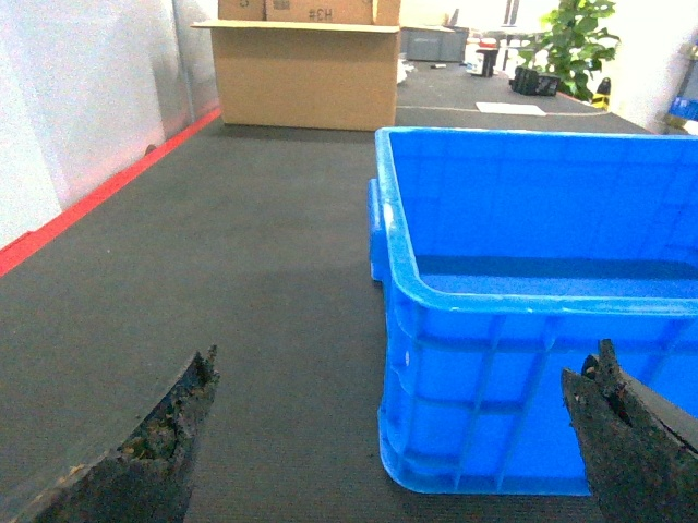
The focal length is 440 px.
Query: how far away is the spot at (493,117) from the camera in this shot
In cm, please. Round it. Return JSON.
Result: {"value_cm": 134}
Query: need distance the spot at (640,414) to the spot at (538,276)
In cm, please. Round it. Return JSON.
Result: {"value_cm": 47}
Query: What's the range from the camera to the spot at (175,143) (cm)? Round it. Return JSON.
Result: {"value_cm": 101}
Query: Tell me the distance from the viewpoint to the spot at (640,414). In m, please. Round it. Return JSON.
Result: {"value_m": 0.08}
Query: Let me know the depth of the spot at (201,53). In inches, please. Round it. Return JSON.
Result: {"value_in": 48}
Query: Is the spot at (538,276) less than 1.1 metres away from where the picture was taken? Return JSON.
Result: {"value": true}
